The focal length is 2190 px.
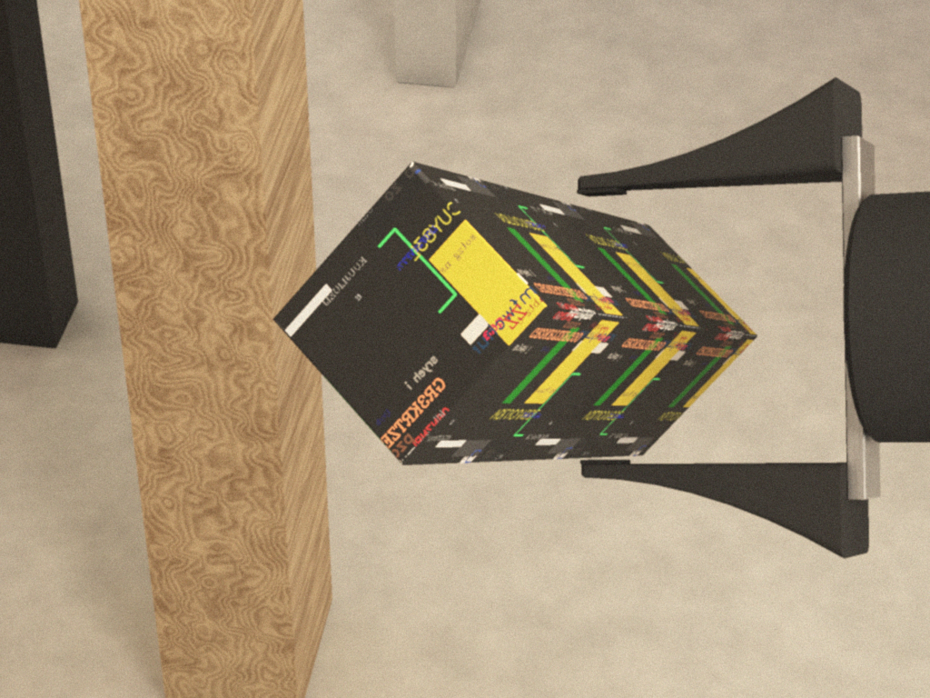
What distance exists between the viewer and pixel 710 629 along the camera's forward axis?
2105 mm

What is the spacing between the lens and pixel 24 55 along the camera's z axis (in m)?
2.22

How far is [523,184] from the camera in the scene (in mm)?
2674

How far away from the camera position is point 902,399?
66.9 cm

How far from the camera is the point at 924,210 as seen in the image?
26.54 inches

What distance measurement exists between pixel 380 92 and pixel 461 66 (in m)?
0.12

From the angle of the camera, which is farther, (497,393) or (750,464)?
(750,464)

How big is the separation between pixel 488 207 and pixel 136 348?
3.660 ft

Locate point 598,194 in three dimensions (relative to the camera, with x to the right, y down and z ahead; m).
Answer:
(0.045, -0.052, 0.740)

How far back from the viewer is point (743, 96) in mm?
2826

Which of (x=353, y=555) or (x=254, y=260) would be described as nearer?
(x=254, y=260)

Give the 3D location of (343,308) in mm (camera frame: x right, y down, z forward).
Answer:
(-36, -12, 652)

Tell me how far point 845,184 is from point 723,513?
155.4 cm

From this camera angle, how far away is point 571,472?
89.59 inches

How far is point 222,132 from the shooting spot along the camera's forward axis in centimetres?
160.4

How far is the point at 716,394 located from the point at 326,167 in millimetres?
615

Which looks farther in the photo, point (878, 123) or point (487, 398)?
point (878, 123)
